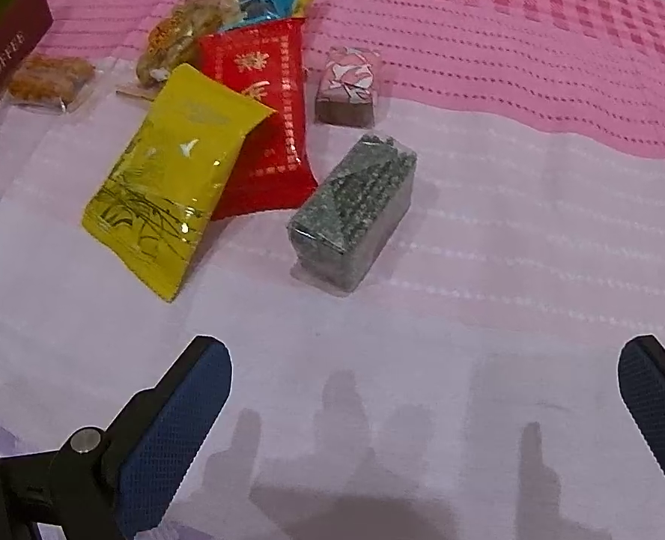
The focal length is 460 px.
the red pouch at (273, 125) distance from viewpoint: 21.4cm
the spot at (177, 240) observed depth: 19.7cm
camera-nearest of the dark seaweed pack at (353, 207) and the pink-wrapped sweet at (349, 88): the dark seaweed pack
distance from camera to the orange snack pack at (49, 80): 25.6cm
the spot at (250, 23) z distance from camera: 24.2cm
